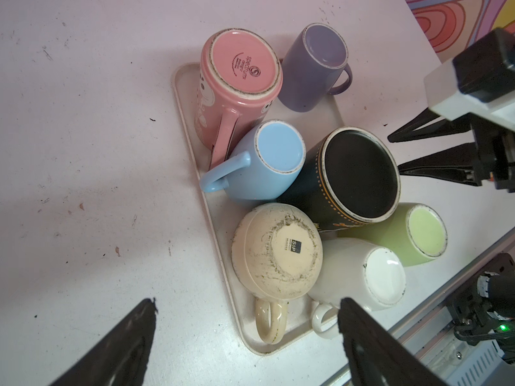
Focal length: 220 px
Could the gripper sweep through the whole right half of the photo and hit the white mug @ x=362, y=271?
[a] no
[b] yes
b
To have a horizontal scan of the image reach the black mug @ x=345, y=189 before the pink mug @ x=239, y=86, should it begin at the left or right edge?
[a] right
[b] left
a
Pushing a blind up over this picture from the bottom, which disappears first: the black mug @ x=345, y=189 or the lavender mug @ x=314, y=62?
[a] the lavender mug
[b] the black mug
b
To push the pink mug @ x=239, y=86 closer to the white mug @ x=362, y=271, which way in the camera image should the gripper shove it, right or left?
[a] right
[b] left
a
Which is nearer to bumping into the bottom border of the picture: the lavender mug @ x=314, y=62 or the black mug @ x=345, y=189?
[a] the lavender mug
[b] the black mug
b
